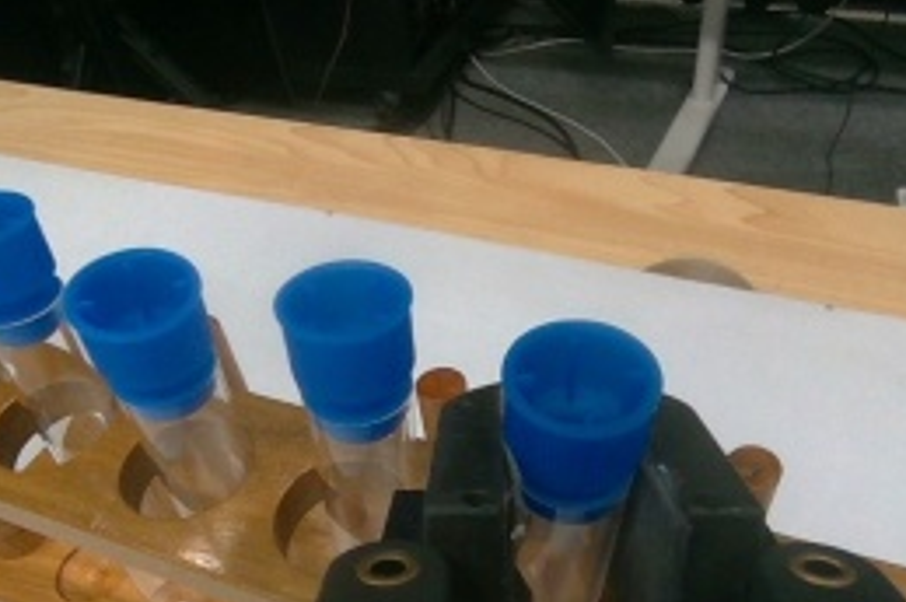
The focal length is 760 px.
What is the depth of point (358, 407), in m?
0.083
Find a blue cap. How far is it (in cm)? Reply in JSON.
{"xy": [582, 372], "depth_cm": 7.0}
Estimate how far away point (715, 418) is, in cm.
23.5
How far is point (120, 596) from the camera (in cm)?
19.2
